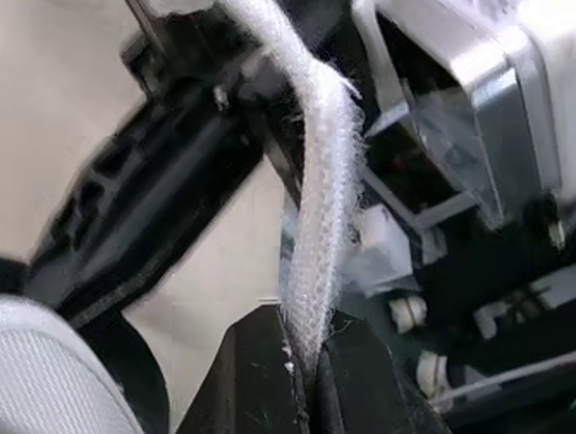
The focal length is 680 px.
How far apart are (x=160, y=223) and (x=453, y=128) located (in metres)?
0.064

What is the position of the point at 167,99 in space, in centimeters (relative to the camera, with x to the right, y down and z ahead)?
(-2.8, -2.7, 16.0)

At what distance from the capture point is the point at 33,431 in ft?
0.310

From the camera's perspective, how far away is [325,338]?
79 millimetres

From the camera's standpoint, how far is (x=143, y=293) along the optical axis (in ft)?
0.501

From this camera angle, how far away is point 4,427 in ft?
0.300

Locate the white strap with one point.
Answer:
(327,179)

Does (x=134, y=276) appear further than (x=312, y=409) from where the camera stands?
Yes

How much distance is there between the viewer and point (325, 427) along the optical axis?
0.070m

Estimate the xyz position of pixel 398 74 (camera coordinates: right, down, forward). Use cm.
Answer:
(2.3, -3.0, 15.2)

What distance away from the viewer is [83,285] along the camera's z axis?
0.143m

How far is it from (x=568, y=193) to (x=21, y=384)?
0.346 feet

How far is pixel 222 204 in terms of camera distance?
0.163 metres

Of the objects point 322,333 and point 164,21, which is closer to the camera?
point 322,333

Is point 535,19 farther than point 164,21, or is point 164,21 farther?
point 164,21

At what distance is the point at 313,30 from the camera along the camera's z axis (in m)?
0.150

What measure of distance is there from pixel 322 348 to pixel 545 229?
88 mm
